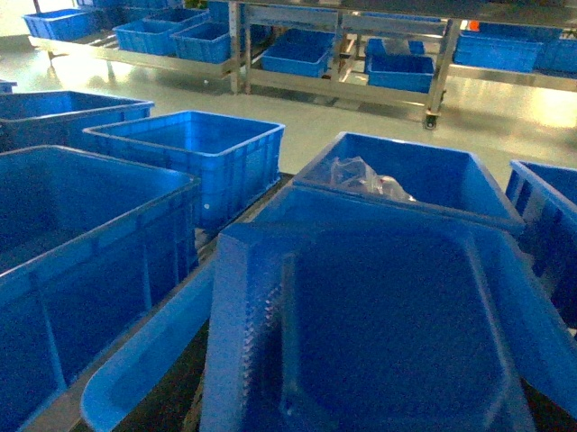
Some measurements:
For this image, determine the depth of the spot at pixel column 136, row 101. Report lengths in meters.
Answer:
1.132m
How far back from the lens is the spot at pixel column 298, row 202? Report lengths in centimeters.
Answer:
57.4cm
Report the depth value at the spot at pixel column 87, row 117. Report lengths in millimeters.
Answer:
914mm
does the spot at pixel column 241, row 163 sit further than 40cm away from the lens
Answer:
yes
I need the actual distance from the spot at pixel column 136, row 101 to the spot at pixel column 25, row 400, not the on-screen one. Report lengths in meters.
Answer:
0.999m
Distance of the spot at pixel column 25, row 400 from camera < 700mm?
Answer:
yes
